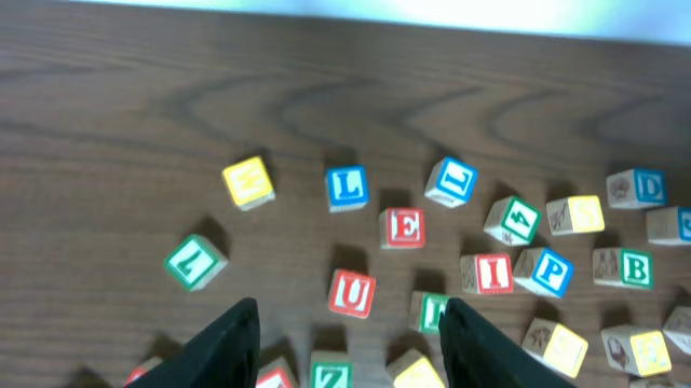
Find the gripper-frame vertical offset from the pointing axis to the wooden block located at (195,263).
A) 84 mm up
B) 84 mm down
B
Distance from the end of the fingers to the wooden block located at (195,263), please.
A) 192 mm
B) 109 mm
A
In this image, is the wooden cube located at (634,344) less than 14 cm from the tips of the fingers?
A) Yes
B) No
B
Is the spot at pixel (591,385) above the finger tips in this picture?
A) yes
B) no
B
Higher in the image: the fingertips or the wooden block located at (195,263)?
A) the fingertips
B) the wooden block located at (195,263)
B
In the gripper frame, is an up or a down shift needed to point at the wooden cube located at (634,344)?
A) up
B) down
B
